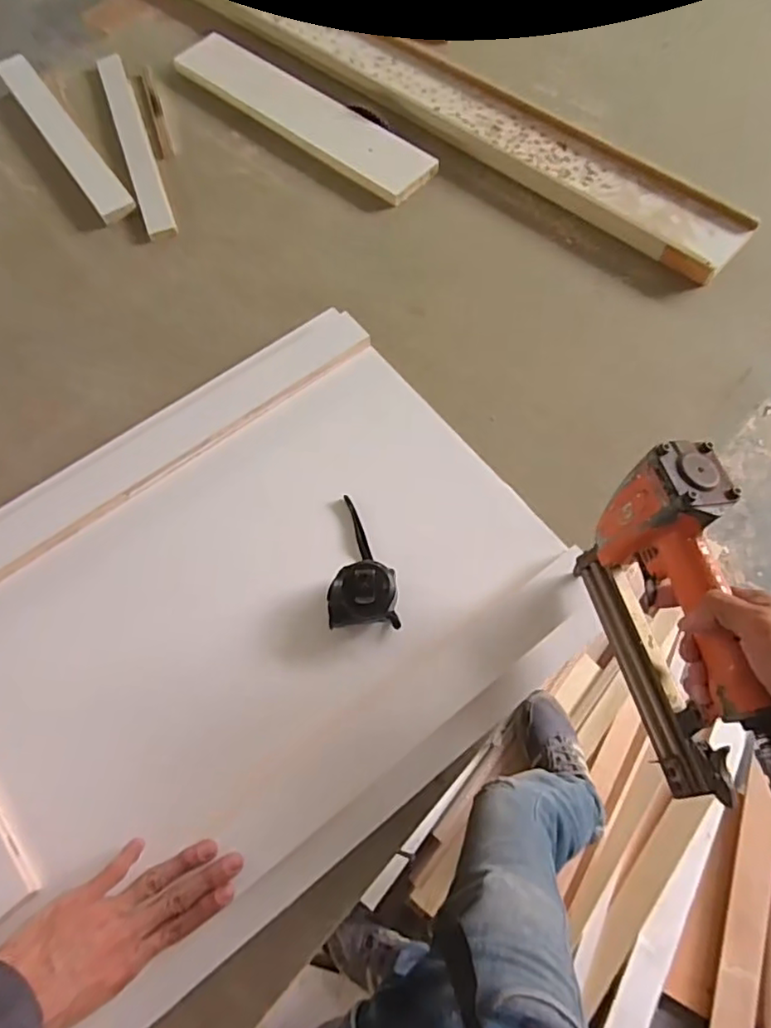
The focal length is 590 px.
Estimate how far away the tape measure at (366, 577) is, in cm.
59.4
